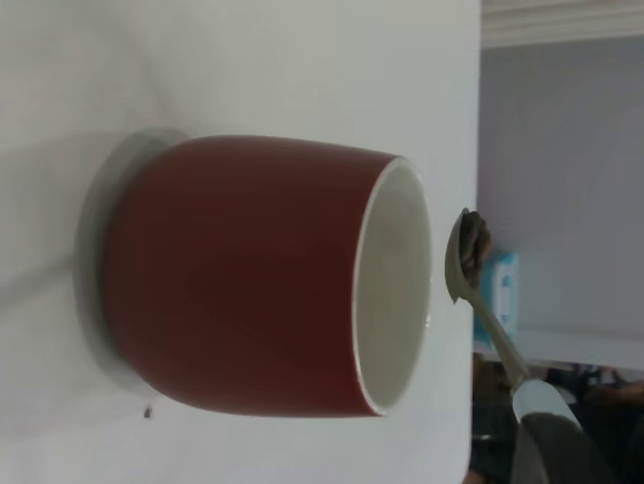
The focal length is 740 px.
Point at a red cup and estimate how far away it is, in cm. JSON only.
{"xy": [269, 264], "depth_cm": 20.4}
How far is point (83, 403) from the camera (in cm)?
23.5
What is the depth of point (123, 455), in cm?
25.5
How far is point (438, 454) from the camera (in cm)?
65.8
